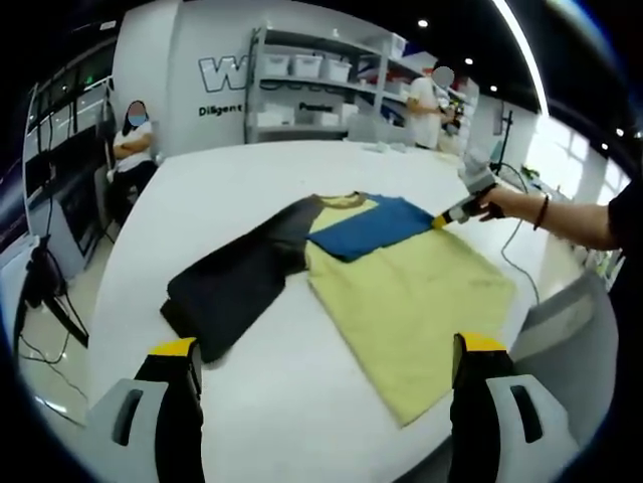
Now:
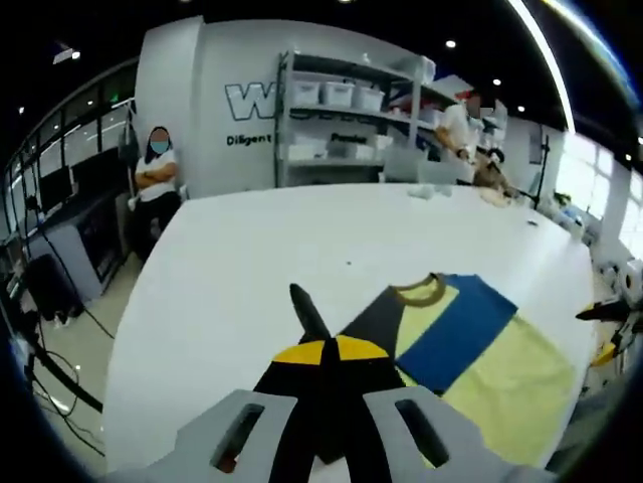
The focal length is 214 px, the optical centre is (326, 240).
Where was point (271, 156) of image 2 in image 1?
[241, 124]
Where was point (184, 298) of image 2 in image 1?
[170, 211]
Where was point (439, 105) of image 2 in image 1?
[407, 78]
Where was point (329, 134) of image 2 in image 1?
[296, 103]
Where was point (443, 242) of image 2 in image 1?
[379, 178]
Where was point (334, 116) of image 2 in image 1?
[302, 86]
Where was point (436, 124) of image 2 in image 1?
[401, 95]
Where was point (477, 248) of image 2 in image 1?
[412, 185]
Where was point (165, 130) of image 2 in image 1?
[142, 104]
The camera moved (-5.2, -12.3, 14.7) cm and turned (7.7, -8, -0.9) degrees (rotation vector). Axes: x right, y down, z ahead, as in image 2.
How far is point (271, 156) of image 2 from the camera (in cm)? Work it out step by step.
In image 1: (241, 124)
Lens distortion: too large to triangulate
Estimated depth: about 235.4 cm
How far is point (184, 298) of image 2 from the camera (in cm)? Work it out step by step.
In image 1: (170, 211)
Lens distortion: too large to triangulate
Estimated depth: about 31.9 cm
